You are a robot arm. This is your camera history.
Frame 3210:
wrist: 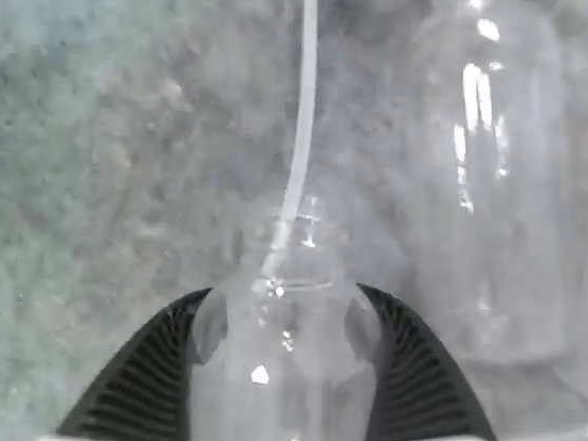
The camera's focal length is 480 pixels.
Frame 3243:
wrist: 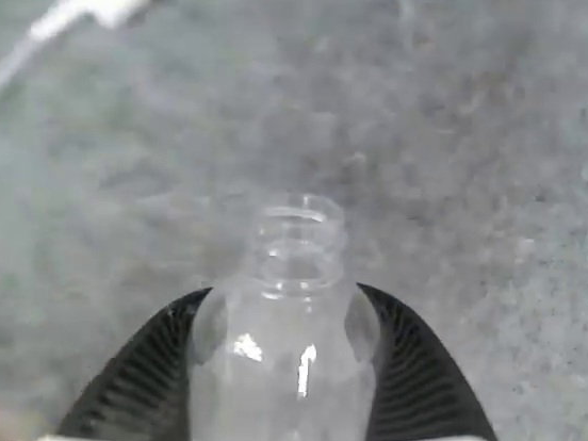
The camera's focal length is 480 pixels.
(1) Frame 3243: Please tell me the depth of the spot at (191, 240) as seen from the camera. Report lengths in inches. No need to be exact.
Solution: 8 in.
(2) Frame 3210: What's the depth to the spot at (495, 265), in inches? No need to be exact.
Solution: 6 in.
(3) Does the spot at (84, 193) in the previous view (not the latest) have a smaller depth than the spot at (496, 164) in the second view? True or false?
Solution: True.
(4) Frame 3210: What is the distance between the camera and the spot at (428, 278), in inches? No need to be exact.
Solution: 6 in.
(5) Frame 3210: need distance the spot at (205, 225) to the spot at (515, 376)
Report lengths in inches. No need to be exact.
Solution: 5 in.
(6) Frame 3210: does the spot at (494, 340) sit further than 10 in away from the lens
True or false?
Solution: False.
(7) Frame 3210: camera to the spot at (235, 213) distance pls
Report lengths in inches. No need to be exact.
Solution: 6 in.
